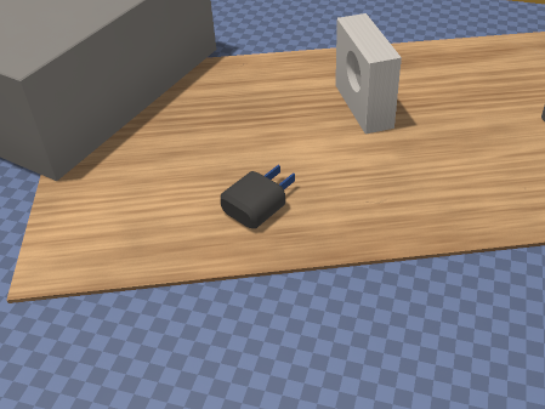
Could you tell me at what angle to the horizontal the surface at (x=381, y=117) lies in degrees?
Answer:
90
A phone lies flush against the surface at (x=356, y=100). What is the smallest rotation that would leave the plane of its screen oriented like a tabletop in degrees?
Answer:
90
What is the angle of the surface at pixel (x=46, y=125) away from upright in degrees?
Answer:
0
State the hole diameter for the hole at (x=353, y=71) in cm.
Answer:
2.9
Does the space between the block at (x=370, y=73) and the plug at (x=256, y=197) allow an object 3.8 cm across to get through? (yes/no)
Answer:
Yes.
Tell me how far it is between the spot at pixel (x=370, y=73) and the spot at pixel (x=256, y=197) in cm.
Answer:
11.4
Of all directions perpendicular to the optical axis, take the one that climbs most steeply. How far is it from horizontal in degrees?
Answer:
45
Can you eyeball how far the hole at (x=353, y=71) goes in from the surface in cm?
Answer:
0.6
